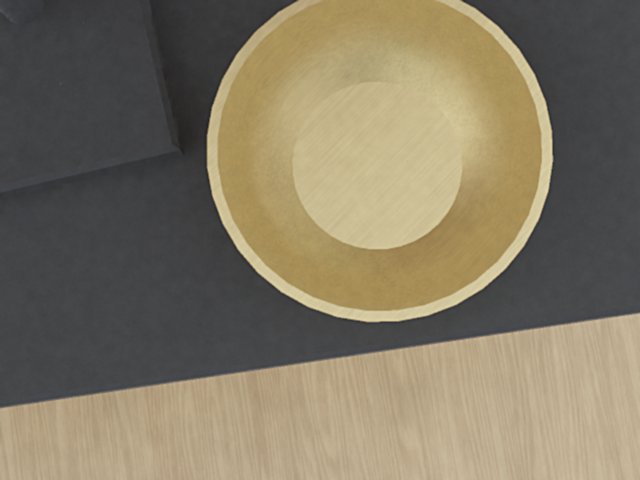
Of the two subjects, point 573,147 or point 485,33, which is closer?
point 485,33

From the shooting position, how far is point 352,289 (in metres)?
0.43

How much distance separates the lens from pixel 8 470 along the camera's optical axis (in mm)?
1127

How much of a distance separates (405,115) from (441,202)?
0.098ft

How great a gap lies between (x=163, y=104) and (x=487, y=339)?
724 mm

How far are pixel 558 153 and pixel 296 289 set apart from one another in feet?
0.33

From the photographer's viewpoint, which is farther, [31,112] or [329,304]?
[31,112]

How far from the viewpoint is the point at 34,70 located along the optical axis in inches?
17.40

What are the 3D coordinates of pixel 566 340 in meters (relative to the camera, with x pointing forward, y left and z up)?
(1.129, -0.195, -0.080)

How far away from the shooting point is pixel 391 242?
445 mm

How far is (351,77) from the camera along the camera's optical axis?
17.70 inches

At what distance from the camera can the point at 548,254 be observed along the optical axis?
0.45 meters

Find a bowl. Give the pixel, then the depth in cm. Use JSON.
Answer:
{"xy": [379, 154], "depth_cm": 44.8}

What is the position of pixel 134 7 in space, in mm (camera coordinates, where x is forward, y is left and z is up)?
(444, 58, 72)

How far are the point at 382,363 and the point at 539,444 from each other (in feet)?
0.45

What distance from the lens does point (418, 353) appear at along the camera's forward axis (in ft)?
3.71

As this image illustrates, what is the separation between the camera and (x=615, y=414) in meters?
1.12
